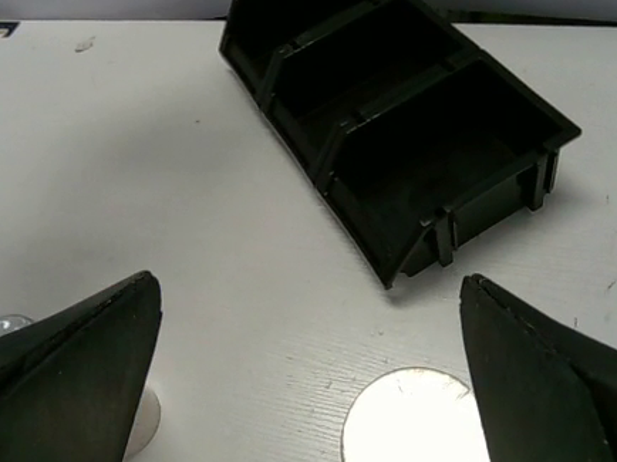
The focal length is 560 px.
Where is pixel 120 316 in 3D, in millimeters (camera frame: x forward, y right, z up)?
(125, -41, -19)

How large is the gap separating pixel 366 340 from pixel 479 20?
1.314ft

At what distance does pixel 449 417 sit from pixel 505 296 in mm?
141

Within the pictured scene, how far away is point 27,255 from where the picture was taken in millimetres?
582

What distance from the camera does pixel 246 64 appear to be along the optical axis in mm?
583

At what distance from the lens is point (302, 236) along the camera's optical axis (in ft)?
1.653

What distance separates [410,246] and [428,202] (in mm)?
96

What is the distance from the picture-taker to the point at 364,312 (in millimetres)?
448

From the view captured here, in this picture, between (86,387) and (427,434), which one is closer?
(86,387)

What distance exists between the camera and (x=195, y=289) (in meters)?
0.504

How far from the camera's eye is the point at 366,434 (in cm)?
25.0

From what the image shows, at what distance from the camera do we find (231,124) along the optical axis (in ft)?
1.990

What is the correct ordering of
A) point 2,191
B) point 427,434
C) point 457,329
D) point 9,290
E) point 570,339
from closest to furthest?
point 570,339 < point 427,434 < point 457,329 < point 9,290 < point 2,191

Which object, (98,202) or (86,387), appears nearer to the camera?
(86,387)

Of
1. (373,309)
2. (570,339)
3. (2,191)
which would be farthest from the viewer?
(2,191)

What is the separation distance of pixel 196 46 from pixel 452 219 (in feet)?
1.469

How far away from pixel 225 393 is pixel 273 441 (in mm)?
57

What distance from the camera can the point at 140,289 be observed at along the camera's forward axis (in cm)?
13.8

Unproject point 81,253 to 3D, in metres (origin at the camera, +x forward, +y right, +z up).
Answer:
(0.563, -0.226, -0.023)

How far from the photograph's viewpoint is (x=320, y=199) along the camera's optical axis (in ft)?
1.710

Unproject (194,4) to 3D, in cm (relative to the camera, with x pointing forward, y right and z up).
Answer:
(74.7, -15.3, 30.3)

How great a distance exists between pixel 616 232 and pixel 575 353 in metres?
0.393

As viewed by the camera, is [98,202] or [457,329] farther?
[98,202]
